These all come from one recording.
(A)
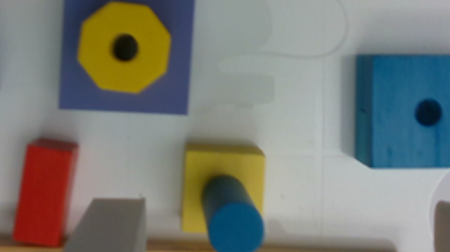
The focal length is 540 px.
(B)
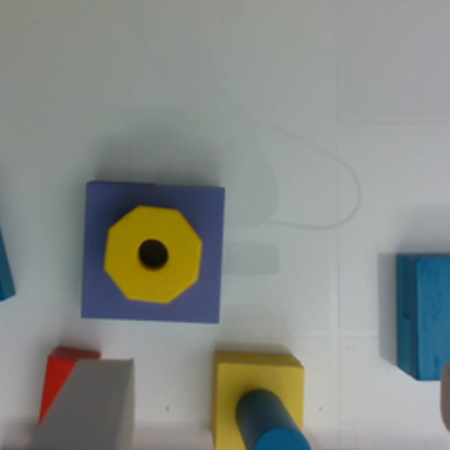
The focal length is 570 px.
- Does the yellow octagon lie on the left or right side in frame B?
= left
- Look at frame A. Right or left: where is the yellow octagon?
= left
